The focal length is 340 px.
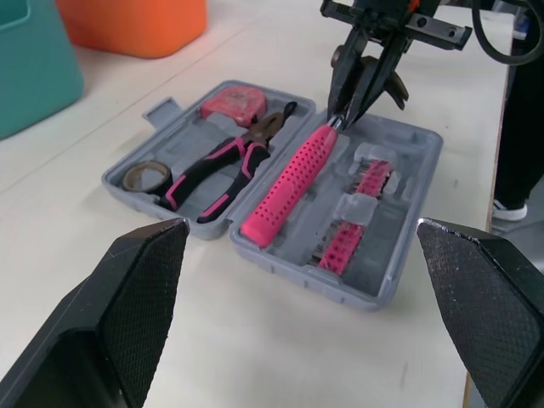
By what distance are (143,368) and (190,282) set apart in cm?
16.7

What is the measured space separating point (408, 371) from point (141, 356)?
0.582 feet

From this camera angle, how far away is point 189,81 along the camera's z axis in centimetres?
43.7

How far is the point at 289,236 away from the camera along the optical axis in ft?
0.819

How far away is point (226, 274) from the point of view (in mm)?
238

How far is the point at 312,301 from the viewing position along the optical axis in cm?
22.4

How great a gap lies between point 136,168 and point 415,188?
240mm

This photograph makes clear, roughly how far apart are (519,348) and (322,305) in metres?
0.166

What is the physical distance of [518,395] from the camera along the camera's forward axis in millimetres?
61

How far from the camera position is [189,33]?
51.1 centimetres

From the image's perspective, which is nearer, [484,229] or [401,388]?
[401,388]

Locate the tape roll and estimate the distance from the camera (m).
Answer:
[140,176], 0.297 m

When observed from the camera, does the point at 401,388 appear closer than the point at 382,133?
Yes

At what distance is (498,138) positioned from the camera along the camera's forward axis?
34.5cm

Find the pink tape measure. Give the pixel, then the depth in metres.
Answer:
(231, 104), 0.356 metres

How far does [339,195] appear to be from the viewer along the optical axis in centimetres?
27.4

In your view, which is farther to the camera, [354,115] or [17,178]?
[17,178]

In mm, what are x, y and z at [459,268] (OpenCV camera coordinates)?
(46, 15, 81)

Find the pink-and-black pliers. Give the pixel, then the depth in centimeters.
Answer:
(223, 164), 30.5 centimeters

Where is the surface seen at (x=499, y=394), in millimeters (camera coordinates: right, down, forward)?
(45, 38, 66)
